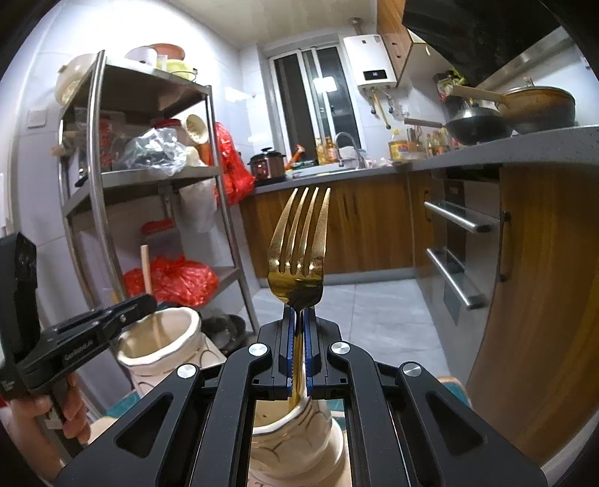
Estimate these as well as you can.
So how far away from us is the spot at (x=262, y=434) in this picture?
A: 0.183 m
B: 0.051 m
C: 0.097 m
Answer: C: 0.097 m
depth from camera for the spot at (x=400, y=329)
A: 0.505 m
B: 1.048 m
C: 0.243 m
D: 2.176 m
Answer: B: 1.048 m
What's the depth of the spot at (x=435, y=317) in this frame?
A: 1.880 m
B: 0.927 m
Answer: B: 0.927 m
How far away does the spot at (x=405, y=253) sit from the point where this was shot?
A: 6.423 m
B: 13.519 m
C: 1.450 m
D: 3.052 m
Answer: C: 1.450 m
How far would I have to move to get from the spot at (x=262, y=434) to the spot at (x=405, y=253) in a straight line?
A: 15.749 m
B: 1.542 m
C: 3.345 m
D: 7.258 m
Answer: B: 1.542 m
Which is further into the scene, the spot at (x=228, y=349) or the spot at (x=420, y=187)?
A: the spot at (x=228, y=349)
B: the spot at (x=420, y=187)
Answer: B: the spot at (x=420, y=187)
1.8 m: is the spot at (x=236, y=318) farther than that from the camera?
A: No
B: Yes
Answer: A: No
How far is it from the spot at (x=420, y=187) over to the spot at (x=400, y=329)?
A: 1.024 m
B: 0.730 m
Answer: B: 0.730 m
